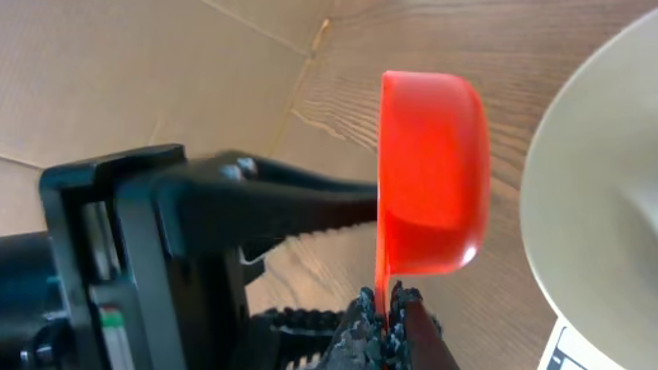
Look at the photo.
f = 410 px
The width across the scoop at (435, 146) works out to 0.027 m.
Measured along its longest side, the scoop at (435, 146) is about 0.052 m.
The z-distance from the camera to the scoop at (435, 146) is 0.099 m.
